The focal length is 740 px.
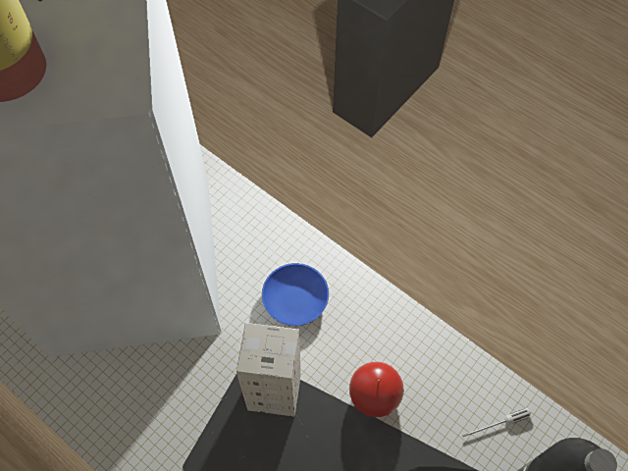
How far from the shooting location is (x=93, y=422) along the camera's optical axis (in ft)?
3.72

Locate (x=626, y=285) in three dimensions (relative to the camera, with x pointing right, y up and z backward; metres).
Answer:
(0.937, -0.149, -2.219)

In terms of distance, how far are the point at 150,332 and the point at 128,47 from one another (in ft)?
1.81

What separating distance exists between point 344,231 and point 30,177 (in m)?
1.61

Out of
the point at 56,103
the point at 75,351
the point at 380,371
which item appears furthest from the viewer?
the point at 75,351

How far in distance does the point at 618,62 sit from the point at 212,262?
6.556ft

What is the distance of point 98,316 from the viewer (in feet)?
3.50

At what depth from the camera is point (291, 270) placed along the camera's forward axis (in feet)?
4.04

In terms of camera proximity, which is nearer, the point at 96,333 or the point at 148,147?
the point at 148,147

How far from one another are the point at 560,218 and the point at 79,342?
65.00 inches

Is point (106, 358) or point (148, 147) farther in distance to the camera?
point (106, 358)

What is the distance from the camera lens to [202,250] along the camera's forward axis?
3.381ft

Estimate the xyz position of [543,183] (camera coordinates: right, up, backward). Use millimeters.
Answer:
(737, 166, -2381)

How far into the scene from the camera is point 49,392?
3.788 ft

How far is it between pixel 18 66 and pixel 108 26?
10.6 cm

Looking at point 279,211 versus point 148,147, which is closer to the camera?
point 148,147

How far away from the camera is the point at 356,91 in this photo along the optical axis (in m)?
2.32

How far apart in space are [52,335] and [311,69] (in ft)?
5.59

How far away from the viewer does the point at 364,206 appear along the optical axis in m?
2.34

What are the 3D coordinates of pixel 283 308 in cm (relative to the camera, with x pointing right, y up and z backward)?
(-5.1, -12.0, -121.6)

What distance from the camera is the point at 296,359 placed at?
3.336 ft

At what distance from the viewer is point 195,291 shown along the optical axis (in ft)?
3.41

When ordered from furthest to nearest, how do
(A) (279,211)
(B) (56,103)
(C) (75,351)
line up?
(A) (279,211) → (C) (75,351) → (B) (56,103)
